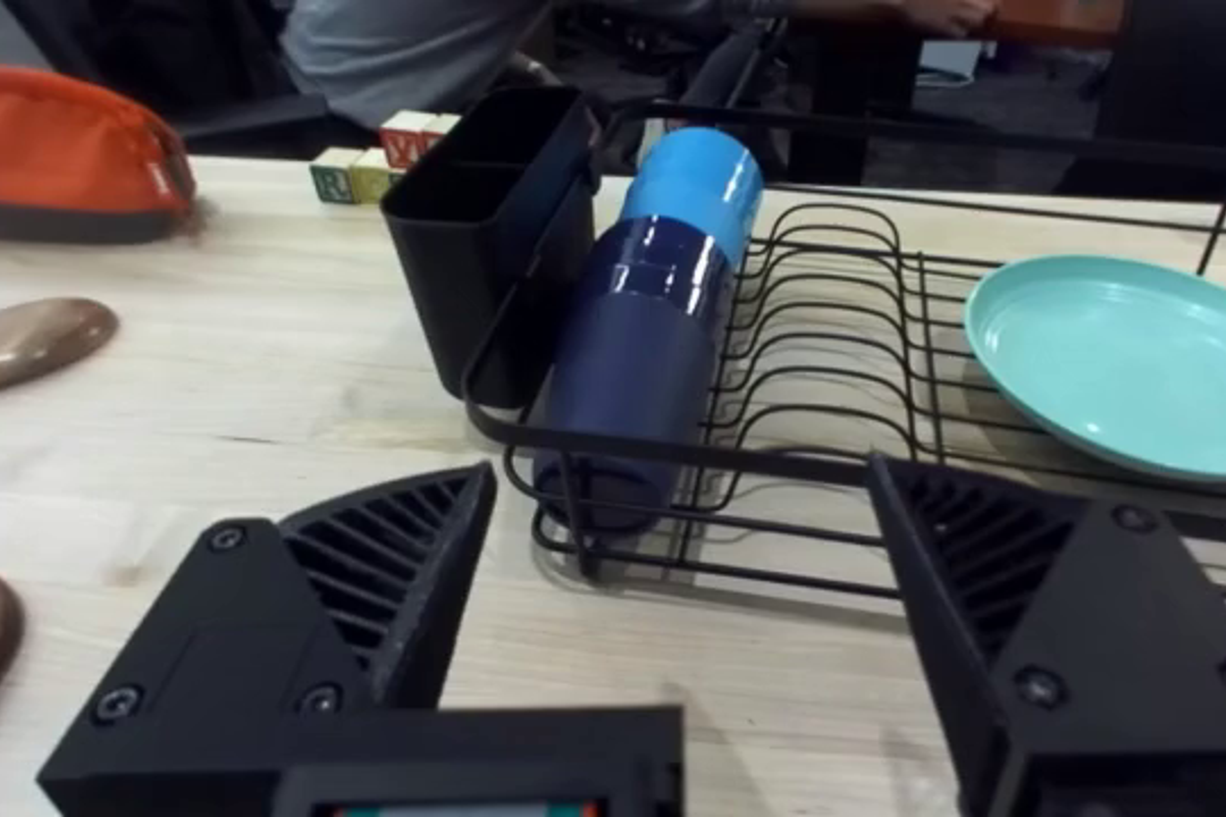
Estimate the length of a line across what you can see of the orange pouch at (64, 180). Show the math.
Actual size ≈ 10.5 cm
Endpoints: (64, 78), (64, 239)
Size in the image = 239 - 78 = 161 px
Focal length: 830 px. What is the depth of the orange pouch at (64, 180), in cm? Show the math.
Distance from the camera = focal length · actual size / size in the image = 830 · 10.5 / 161 = 54.1 cm
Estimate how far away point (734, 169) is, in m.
0.462
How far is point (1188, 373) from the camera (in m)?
0.428
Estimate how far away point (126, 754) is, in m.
0.106
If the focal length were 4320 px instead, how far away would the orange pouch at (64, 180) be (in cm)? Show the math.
Distance from the camera = focal length · actual size / size in the image = 4320 · 10.5 / 161 = 281.7 cm
